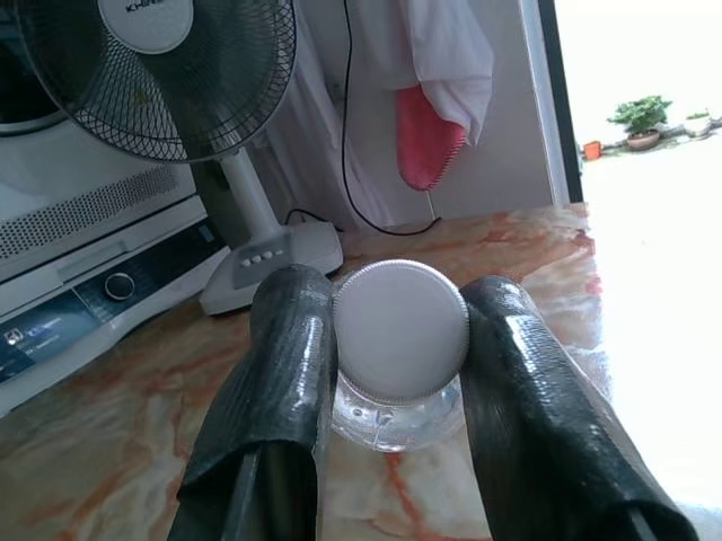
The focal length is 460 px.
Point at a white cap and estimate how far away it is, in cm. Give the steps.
Position in the image: (399, 312)
Edge pixels: (397, 261), (406, 402)
Size in the image = √((406 - 397)² + (402 - 261)²) = 141 px
True size ≈ 2.8 cm
Depth = focal length · true size / size in the image = 460 · 2.8 / 141 = 9.1 cm
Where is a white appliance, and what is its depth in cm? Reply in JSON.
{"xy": [108, 239], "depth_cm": 77.6}
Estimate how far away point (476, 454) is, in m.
0.088
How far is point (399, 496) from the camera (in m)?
0.290
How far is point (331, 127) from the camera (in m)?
0.785
